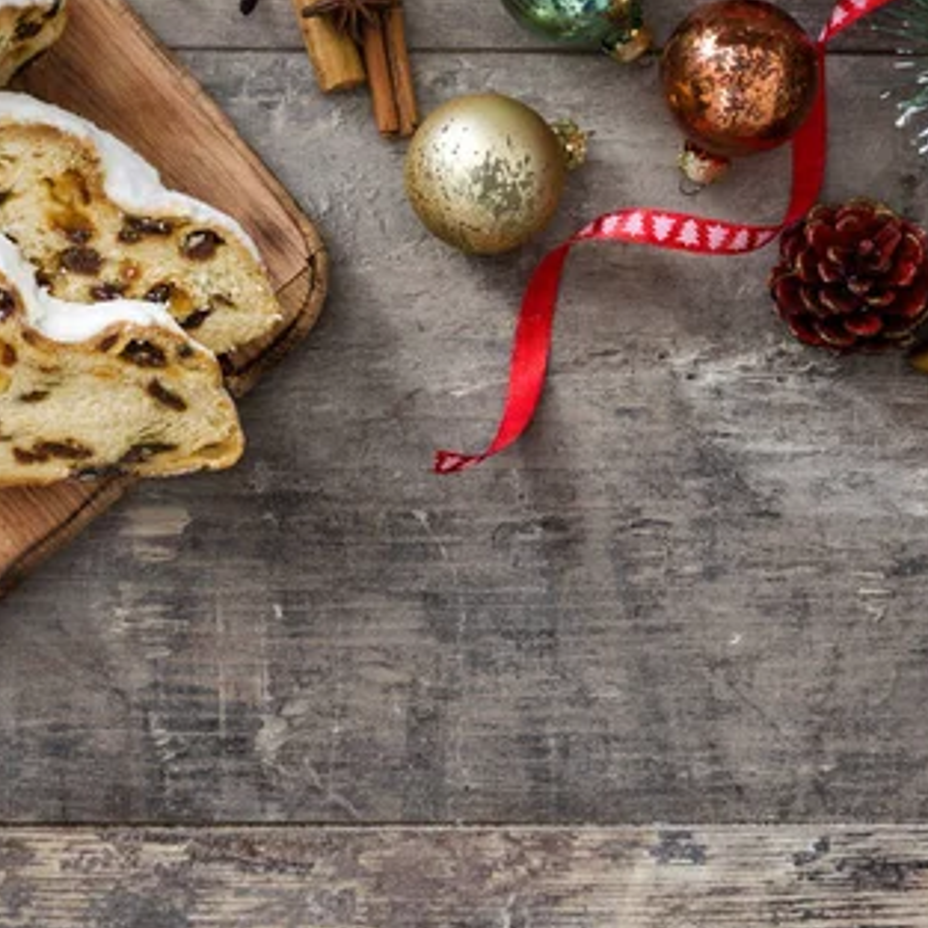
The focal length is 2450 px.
The photo places the cinnamon stick at pixel 375,34 at a depth of 26.5 in.
The physical width of the gold glitter ornament at pixel 487,173 comes out to 1.7 in.
The copper glitter ornament at pixel 739,84 has a width of 1.6 in.
